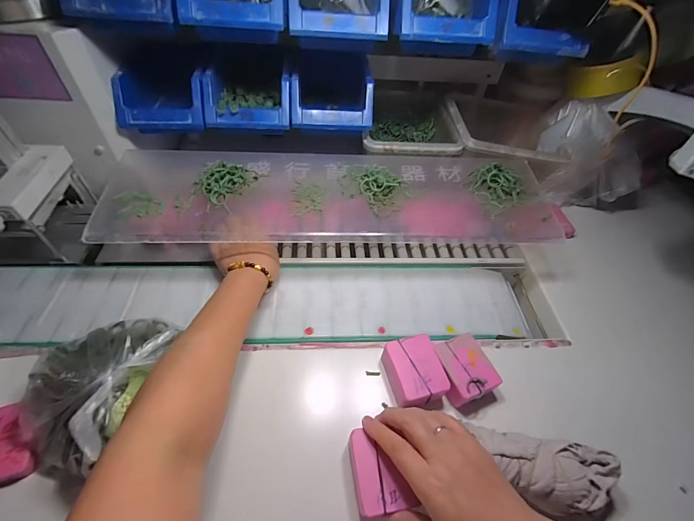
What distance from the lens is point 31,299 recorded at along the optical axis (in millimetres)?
435

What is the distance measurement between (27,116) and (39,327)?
28.9cm

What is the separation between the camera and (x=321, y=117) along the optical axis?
504mm

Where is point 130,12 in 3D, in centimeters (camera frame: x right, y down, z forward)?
(-25.3, -29.0, 38.6)

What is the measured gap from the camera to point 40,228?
17.18 inches

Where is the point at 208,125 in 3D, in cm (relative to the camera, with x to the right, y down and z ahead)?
(-20.3, -19.8, 48.4)

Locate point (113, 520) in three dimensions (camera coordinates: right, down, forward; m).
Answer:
(-0.123, 0.137, 0.174)

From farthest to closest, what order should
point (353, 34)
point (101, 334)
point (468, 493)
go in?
point (353, 34) → point (101, 334) → point (468, 493)

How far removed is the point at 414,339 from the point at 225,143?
584 millimetres

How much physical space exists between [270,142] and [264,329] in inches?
19.54

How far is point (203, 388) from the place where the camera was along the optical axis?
0.253m

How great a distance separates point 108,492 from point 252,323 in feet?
0.819

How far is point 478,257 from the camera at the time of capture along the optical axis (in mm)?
548

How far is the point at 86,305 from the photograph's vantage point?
0.437m

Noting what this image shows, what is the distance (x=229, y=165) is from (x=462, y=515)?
1.475 ft

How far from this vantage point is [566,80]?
0.572 metres

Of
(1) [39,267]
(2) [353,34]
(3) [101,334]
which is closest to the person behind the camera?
(3) [101,334]

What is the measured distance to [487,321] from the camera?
0.459 m

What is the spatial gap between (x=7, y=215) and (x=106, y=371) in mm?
249

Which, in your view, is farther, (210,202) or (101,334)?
(210,202)

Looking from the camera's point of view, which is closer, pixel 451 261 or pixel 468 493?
pixel 468 493

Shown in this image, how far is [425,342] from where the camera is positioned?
400 mm
